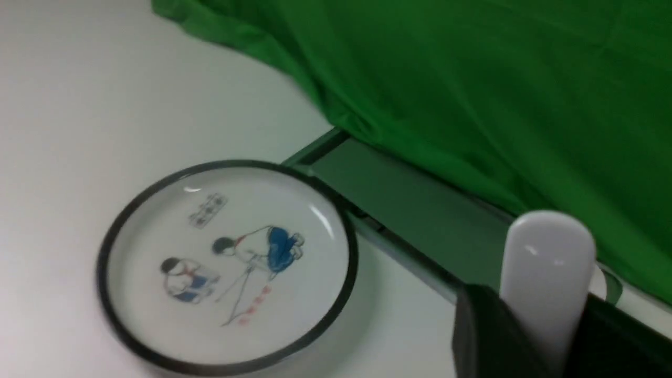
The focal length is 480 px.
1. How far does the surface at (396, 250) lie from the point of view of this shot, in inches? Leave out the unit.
15.5
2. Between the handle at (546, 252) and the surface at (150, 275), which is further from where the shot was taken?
surface at (150, 275)
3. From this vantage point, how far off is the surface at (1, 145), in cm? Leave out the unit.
43.0
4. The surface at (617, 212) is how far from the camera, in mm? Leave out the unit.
374
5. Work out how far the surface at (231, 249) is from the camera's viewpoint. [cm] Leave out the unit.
37.4
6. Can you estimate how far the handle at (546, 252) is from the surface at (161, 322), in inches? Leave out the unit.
11.7
